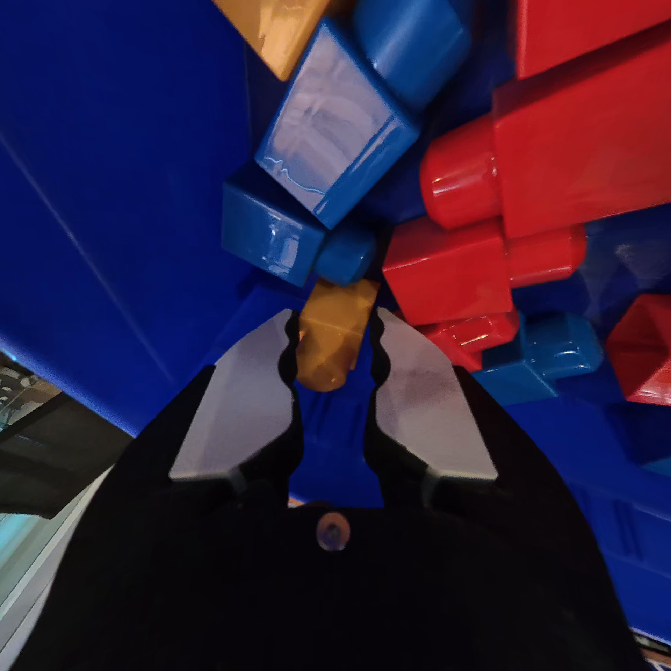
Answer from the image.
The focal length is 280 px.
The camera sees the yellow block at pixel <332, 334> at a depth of 12.3 centimetres.
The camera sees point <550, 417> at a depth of 16.3 centimetres.
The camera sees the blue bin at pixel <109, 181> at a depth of 6.8 centimetres.
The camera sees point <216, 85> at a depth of 8.5 centimetres.
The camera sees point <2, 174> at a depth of 5.2 centimetres.
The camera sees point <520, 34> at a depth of 5.2 centimetres.
